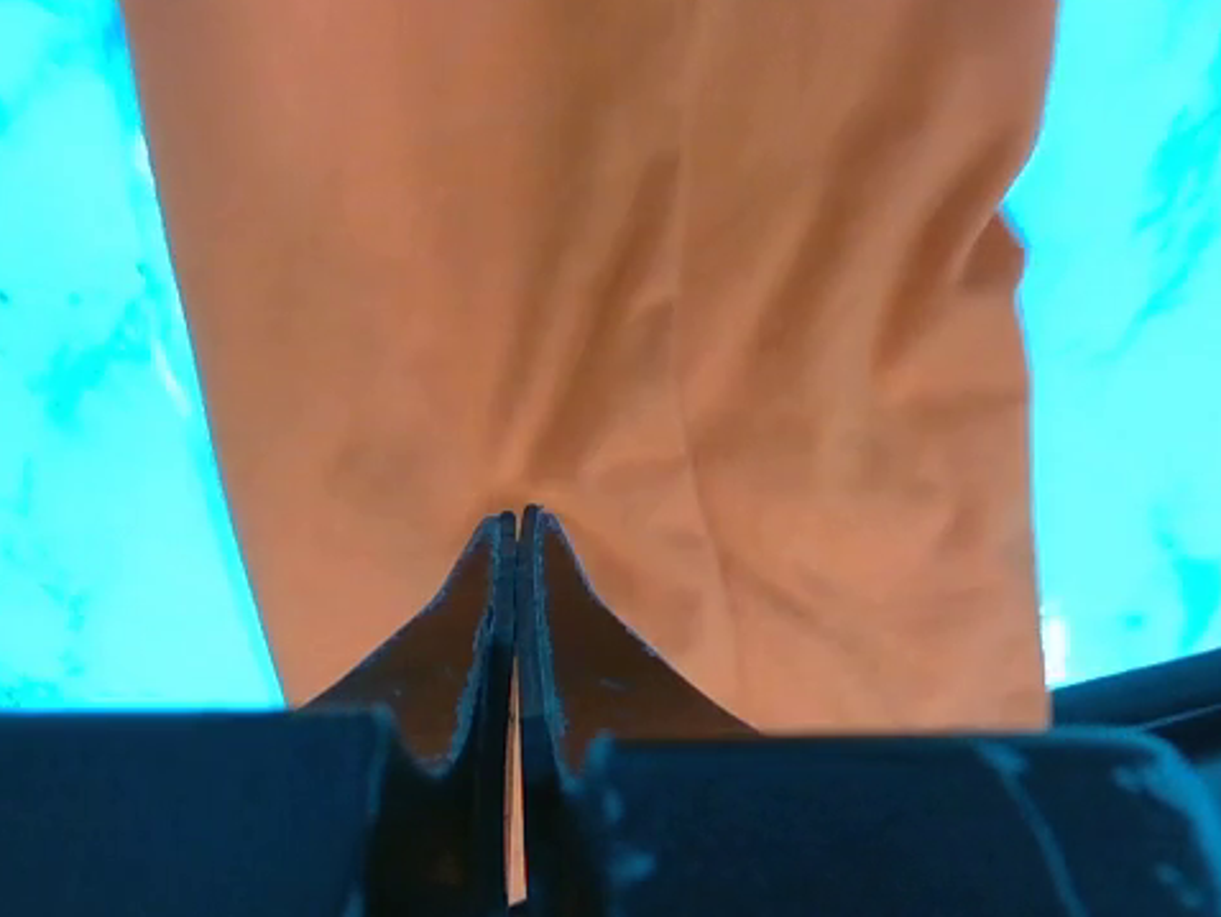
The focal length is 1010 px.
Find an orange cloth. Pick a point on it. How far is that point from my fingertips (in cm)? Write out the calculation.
Where the fingertips would meet: at (516, 540), depth ≈ 14.9 cm
Orange cloth: at (596, 128), depth ≈ 21.5 cm
Ahead = object depth − fingertip depth = 21.5 − 14.9 = 6.6 cm
Right of the fingertips ≈ 1.6 cm
Down from the fingertips ≈ -8.0 cm
Distance = √(ahead² + right² + down²) = √(6.6² + 1.6² + (-8.0)²) = 10.5 cm
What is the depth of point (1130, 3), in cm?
23.0
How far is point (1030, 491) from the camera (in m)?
0.26
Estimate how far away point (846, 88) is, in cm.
22.2
